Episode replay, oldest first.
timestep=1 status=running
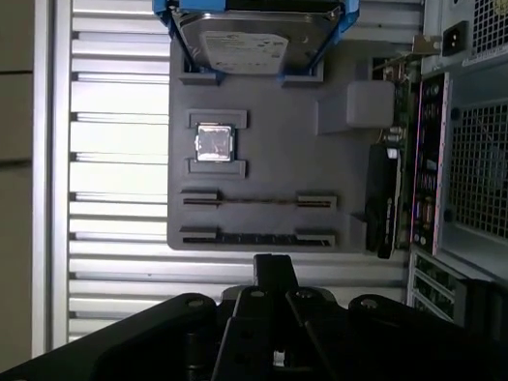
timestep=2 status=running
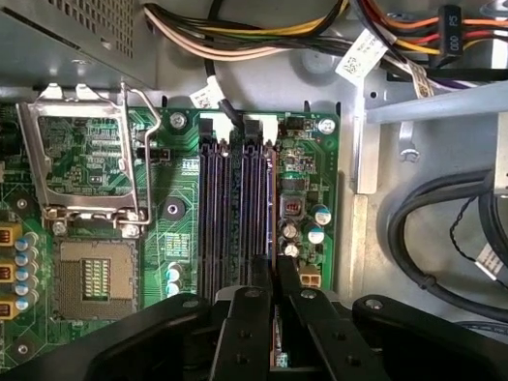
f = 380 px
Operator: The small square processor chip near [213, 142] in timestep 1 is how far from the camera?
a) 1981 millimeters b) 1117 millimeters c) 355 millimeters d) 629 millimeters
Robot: c
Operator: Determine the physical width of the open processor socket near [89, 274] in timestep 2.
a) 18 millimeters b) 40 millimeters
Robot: b
